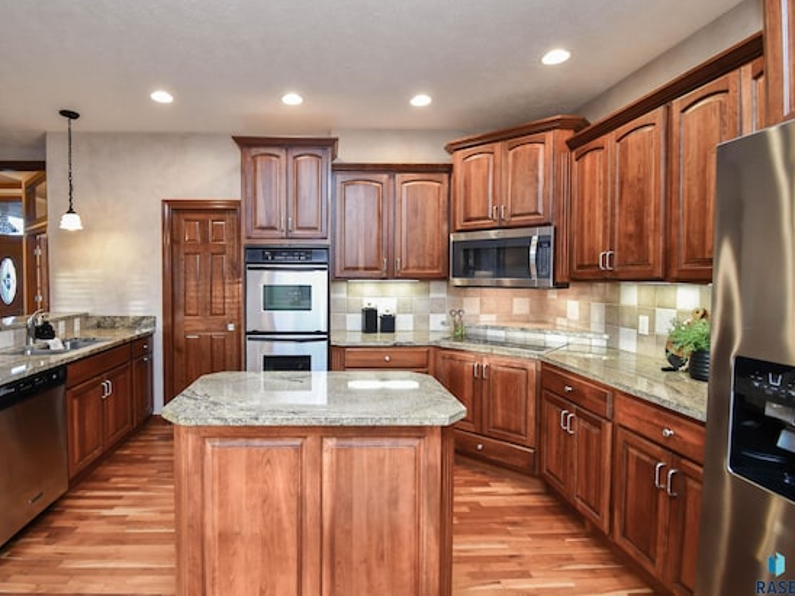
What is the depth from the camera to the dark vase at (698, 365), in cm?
203.1
